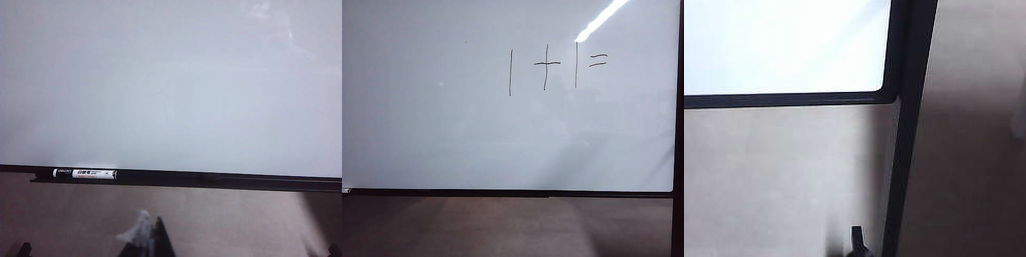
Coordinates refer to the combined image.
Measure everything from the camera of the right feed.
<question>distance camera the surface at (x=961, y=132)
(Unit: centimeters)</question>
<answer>152.6</answer>
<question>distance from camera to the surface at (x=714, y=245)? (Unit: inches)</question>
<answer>45.8</answer>
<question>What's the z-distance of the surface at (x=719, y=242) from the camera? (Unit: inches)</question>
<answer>46.2</answer>
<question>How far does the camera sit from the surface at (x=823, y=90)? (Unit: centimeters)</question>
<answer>46.2</answer>
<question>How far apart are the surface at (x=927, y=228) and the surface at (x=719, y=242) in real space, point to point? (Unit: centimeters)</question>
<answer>52.1</answer>
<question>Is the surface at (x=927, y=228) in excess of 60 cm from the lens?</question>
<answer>yes</answer>
